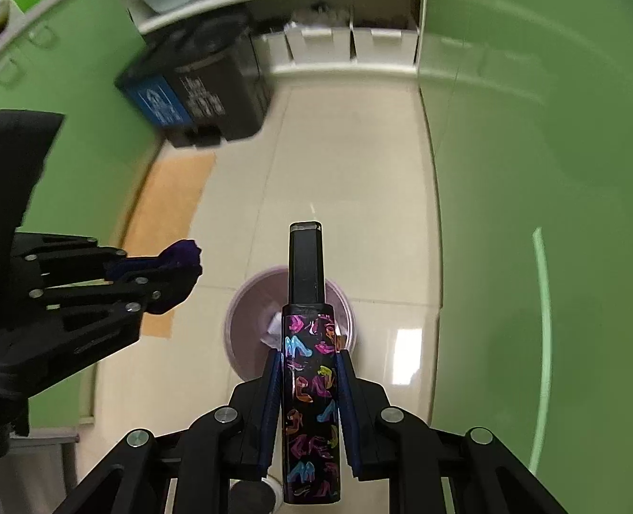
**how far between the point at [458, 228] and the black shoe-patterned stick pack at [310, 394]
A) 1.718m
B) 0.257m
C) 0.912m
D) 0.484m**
D

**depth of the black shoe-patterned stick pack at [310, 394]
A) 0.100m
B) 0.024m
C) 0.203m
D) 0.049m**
A

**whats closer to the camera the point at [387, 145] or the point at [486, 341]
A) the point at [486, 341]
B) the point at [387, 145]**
A

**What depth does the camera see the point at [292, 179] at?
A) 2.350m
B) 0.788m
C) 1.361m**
B

